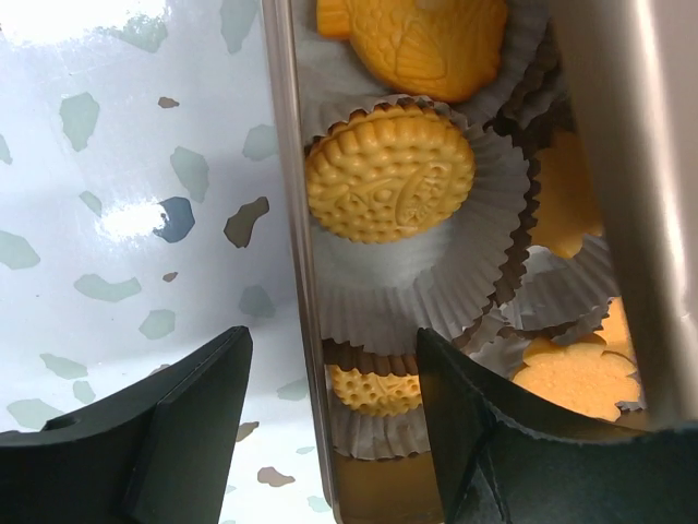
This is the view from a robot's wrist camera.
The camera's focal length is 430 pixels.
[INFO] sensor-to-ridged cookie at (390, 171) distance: 108 mm
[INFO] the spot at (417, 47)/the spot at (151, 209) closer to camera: the spot at (417, 47)
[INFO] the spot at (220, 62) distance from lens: 115 mm
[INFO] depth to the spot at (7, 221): 122 mm
